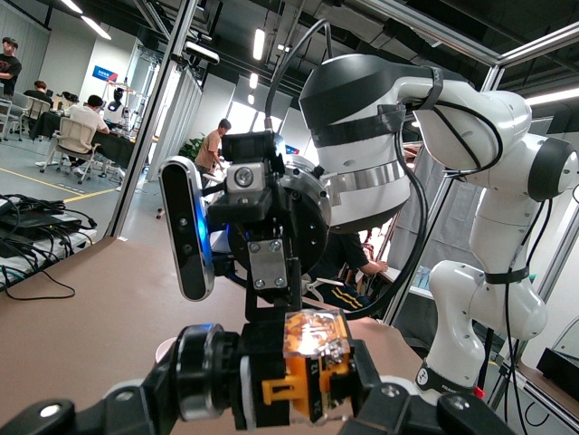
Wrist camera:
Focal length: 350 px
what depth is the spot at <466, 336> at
around 0.846 m

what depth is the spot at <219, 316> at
around 1.057 m

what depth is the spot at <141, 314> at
around 0.899 m

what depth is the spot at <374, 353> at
around 1.206 m

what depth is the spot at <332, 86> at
around 0.359 m

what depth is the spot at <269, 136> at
around 0.243 m

